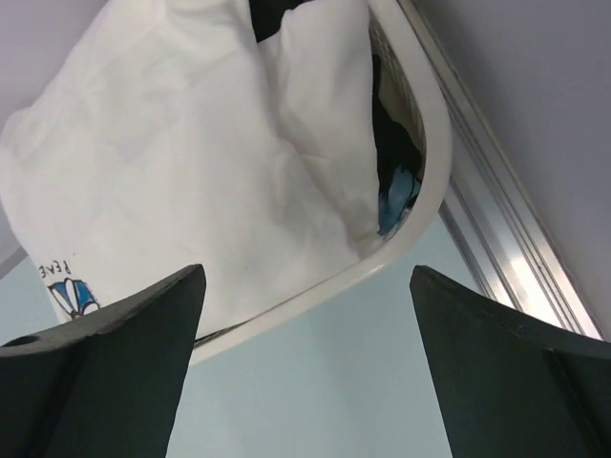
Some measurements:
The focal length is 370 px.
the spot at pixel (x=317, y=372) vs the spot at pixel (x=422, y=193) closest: the spot at pixel (x=422, y=193)
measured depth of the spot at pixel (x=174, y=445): 0.392 m
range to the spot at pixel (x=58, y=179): 0.256 m
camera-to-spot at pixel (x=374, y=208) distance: 0.206 m
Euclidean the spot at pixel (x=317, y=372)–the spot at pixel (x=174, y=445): 0.201 m
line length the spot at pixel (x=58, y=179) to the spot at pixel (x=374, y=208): 0.217 m
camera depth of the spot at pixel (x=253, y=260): 0.212 m
